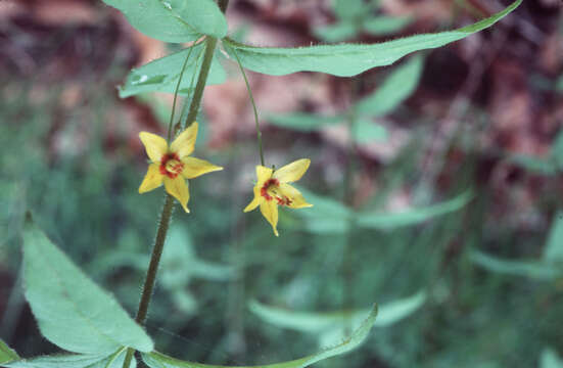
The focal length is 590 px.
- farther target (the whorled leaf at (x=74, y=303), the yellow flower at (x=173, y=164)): the yellow flower
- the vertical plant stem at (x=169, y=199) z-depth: 12.2 cm
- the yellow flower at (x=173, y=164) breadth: 1.6 cm
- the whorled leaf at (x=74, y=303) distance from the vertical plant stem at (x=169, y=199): 2.8 cm
